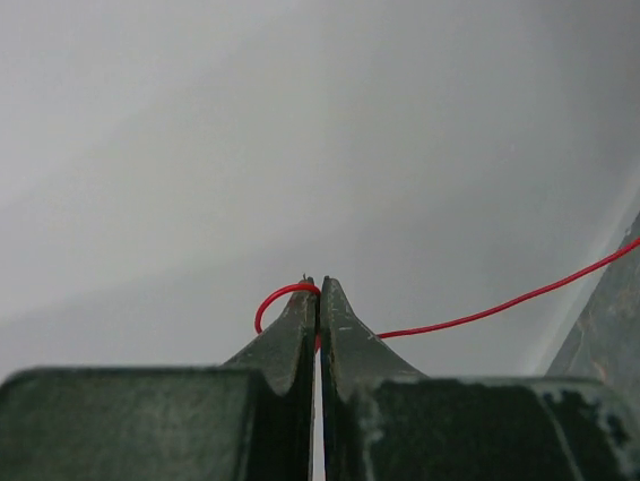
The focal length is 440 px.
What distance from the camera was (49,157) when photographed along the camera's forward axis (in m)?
0.48

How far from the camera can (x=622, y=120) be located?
23.18 inches

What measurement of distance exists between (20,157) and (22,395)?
21.62 inches

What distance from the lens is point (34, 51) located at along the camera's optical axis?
457 millimetres

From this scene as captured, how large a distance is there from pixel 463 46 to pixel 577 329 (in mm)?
413

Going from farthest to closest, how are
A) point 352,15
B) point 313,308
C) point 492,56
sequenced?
point 492,56 → point 352,15 → point 313,308

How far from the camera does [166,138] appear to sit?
50.0 cm

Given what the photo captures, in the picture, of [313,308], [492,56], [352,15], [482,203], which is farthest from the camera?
[482,203]

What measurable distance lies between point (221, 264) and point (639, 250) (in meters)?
0.54

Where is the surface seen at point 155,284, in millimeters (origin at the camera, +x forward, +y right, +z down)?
(540, -199, 53)

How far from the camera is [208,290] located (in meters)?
0.55

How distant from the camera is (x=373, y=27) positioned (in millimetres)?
505

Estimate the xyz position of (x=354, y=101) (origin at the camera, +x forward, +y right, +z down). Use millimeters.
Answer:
(524, 41, -166)

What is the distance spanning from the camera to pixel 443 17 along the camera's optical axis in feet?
1.69

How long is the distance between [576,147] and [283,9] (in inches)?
16.59

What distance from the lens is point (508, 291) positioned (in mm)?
629

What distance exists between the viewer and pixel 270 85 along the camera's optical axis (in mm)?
504

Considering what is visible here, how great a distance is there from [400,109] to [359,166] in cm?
8.6

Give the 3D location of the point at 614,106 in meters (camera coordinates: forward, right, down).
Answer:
(0.582, 0.396, -0.180)

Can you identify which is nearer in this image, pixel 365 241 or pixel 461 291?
pixel 365 241

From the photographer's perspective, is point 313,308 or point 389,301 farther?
point 389,301

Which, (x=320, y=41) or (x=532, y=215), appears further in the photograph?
(x=532, y=215)

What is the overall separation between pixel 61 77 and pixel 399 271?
0.45m
